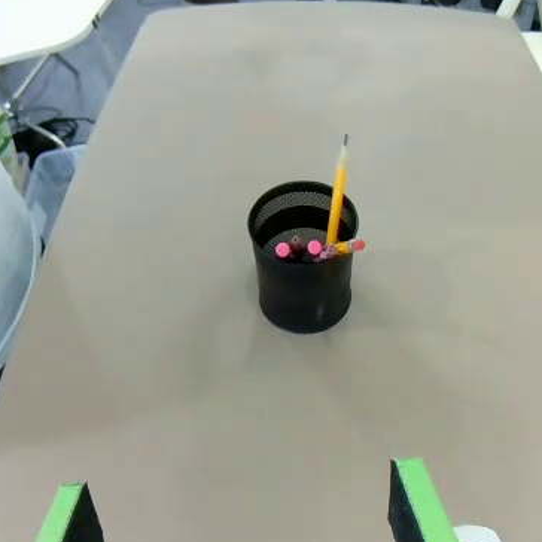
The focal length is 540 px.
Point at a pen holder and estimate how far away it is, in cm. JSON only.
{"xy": [305, 276], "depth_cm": 38.3}
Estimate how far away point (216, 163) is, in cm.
57.6
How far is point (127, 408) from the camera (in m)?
0.446
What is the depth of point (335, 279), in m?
0.400
